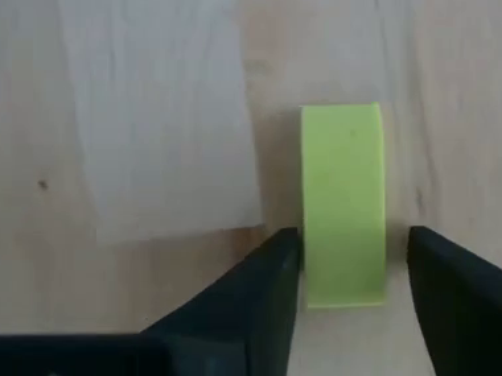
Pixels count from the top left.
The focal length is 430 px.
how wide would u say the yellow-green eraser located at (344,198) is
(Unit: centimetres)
My estimate is 1.8 centimetres.
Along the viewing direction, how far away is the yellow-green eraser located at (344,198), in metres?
About 0.092 metres.
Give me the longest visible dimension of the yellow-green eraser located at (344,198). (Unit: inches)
1.7 inches.
